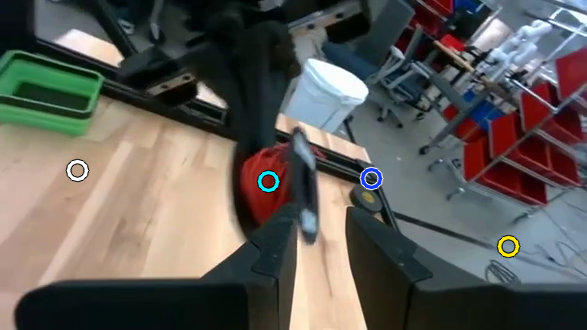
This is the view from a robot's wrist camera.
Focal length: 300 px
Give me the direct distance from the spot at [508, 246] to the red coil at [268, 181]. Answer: 3.39 metres
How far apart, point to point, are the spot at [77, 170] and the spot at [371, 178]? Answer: 0.58 metres
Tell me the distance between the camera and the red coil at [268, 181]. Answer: 0.16 metres
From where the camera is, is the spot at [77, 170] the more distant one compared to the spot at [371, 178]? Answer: No
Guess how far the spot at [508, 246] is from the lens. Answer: 2.77 metres
